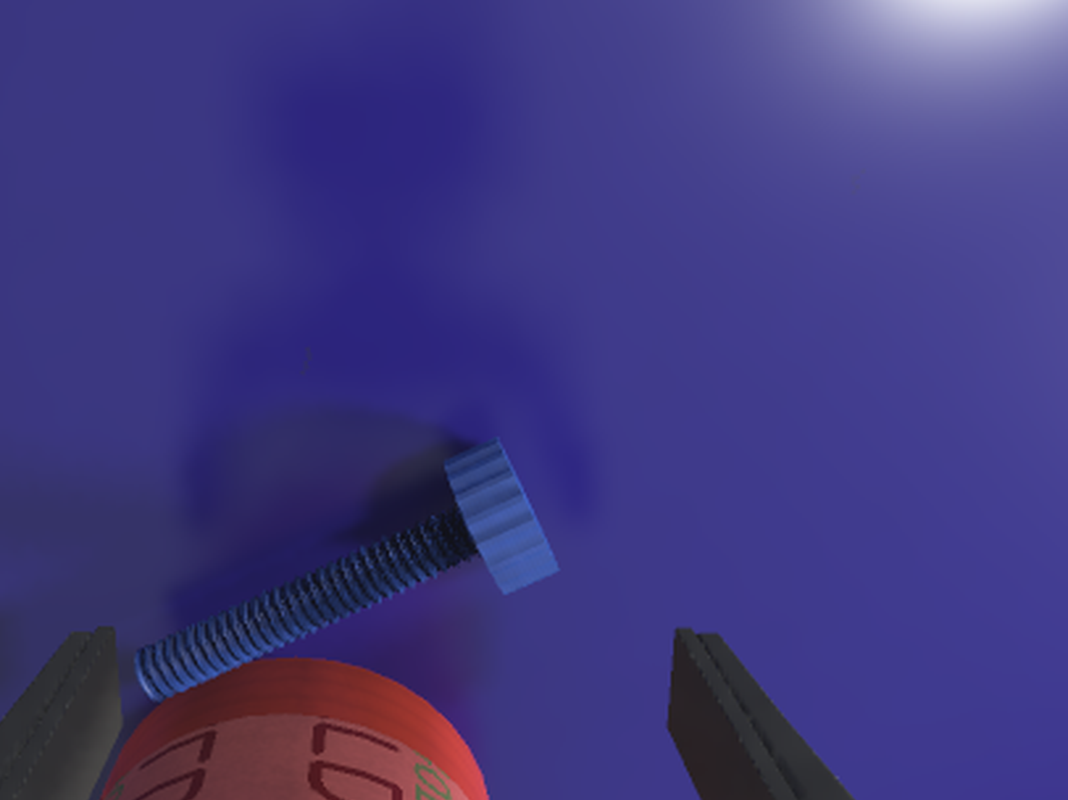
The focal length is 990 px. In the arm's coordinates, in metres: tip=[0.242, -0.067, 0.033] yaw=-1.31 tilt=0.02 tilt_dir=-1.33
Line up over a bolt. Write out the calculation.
Bolt: pixel (366, 577)
Spot straight below the gripper: (391, 568)
Gap right in the picture ~ -0.004 m
Gap up in the picture ~ 0.004 m
Picture right, in the arm's axes = (cos(yaw), sin(yaw)) = (cos(-1.31), sin(-1.31)) = (0.258, -0.966)
Picture up, in the arm's axes = (-sin(yaw), cos(yaw)) = (0.966, 0.258)
Move = gap right * picture right + gap up * picture up = -0.004 * (0.258, -0.966) + 0.004 * (0.966, 0.258) = (0.003, 0.005) m
Goal = tip + move = (0.242, -0.067) + (0.003, 0.005) = (0.245, -0.062) m
Length of the move = sqrt(0.003**2 + 0.005**2) = 0.006 m
Lined up before moving (within 0.02 m)? 0.006 < 0.02, so yes
